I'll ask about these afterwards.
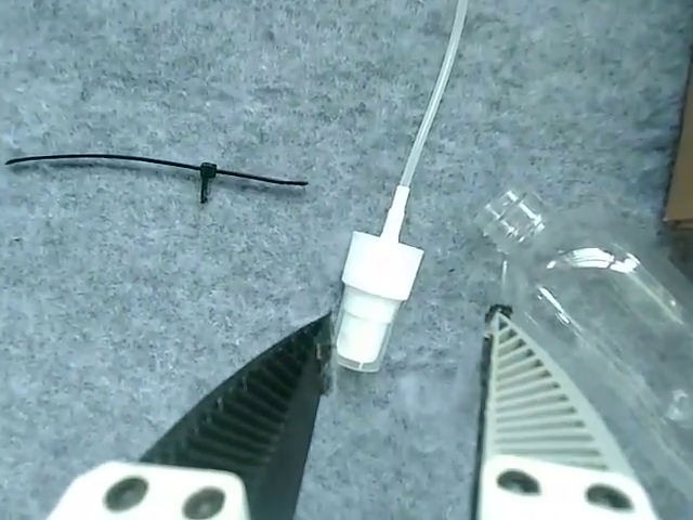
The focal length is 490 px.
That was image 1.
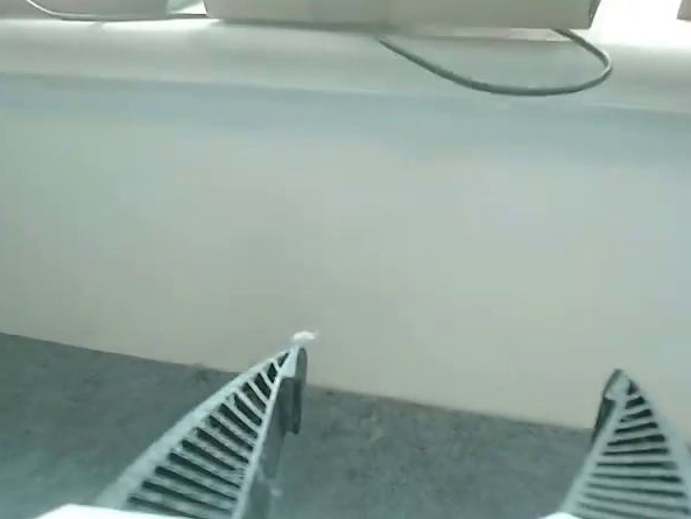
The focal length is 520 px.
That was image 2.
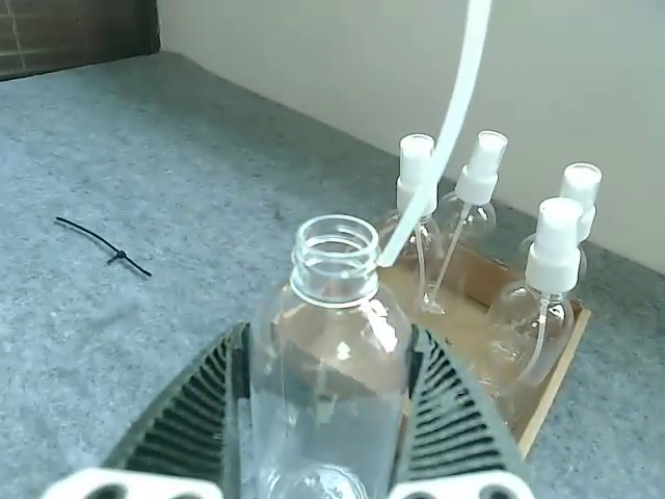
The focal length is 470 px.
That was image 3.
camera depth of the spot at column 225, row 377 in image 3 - 105 mm
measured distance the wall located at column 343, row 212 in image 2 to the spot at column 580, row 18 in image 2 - 175 mm
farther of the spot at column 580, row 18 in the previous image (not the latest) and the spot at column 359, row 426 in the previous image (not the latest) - the spot at column 359, row 426 in the previous image (not the latest)
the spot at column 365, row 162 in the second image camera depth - 313 mm
